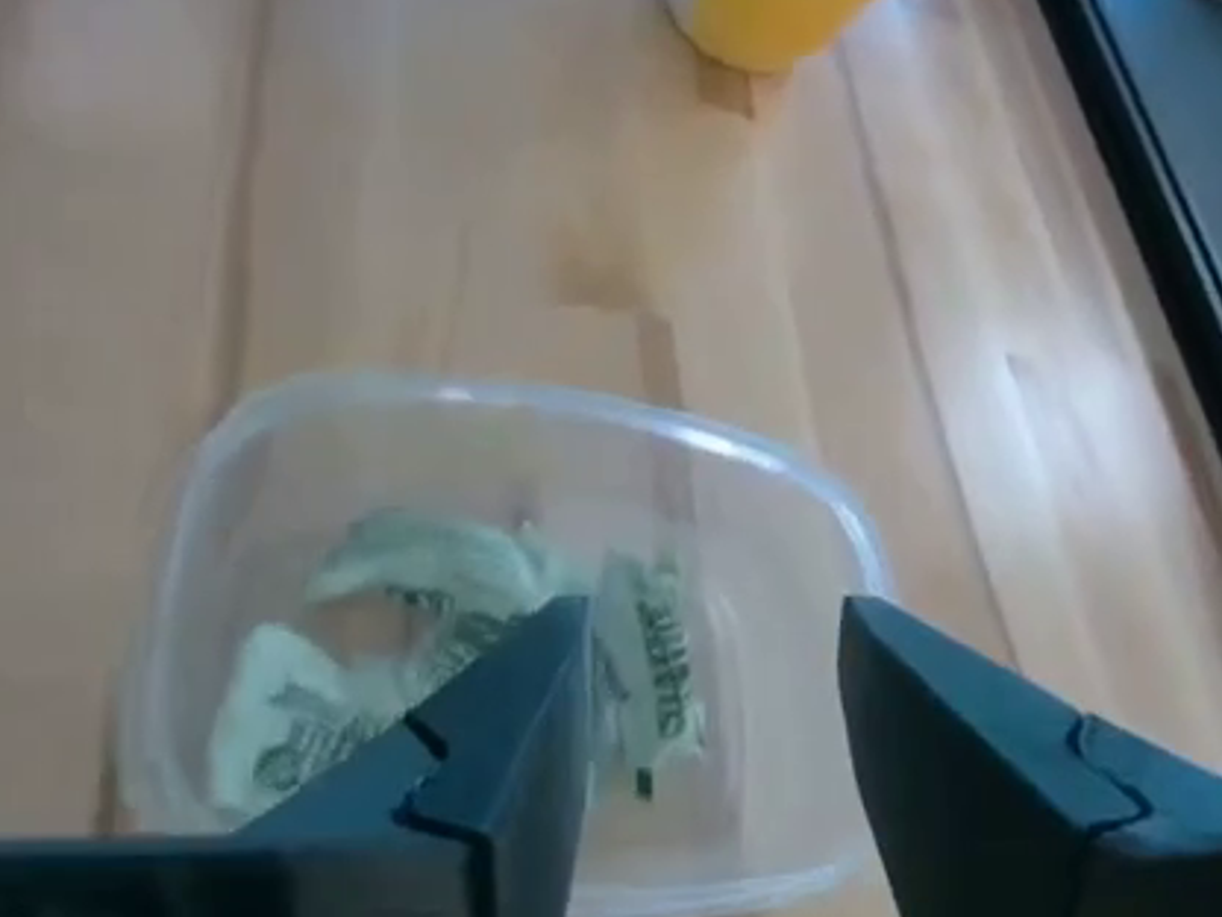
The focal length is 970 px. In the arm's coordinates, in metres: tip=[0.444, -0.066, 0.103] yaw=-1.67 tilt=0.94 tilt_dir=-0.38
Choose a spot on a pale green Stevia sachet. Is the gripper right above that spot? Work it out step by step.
Pale green Stevia sachet: pixel (653, 683)
Going straight down, the gripper lands at: (514, 829)
Gap right in the picture ~ 0.022 m
Gap up in the picture ~ 0.026 m
Picture right, in the arm's axes = (cos(yaw), sin(yaw)) = (cos(-1.67), sin(-1.67)) = (-0.099, -0.995)
Picture up, in the arm's axes = (-sin(yaw), cos(yaw)) = (0.995, -0.099)
Move = gap right * picture right + gap up * picture up = 0.022 * (-0.099, -0.995) + 0.026 * (0.995, -0.099) = (0.024, -0.024) m
New position = tip + move = (0.444, -0.066) + (0.024, -0.024) = (0.468, -0.090) m
Distance to move = sqrt(0.024**2 + (-0.024)**2) = 0.034 m
Lined up (within 0.02 m)? 0.034 >= 0.02, so no
